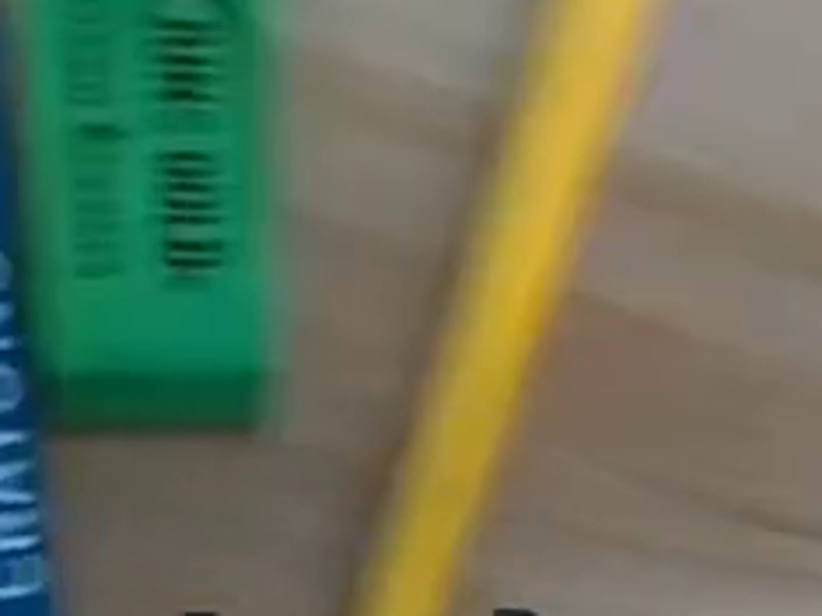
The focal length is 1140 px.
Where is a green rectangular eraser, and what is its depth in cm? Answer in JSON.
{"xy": [152, 274], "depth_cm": 9.7}
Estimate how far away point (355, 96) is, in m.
0.100
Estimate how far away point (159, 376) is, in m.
0.100
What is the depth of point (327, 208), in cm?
10.3
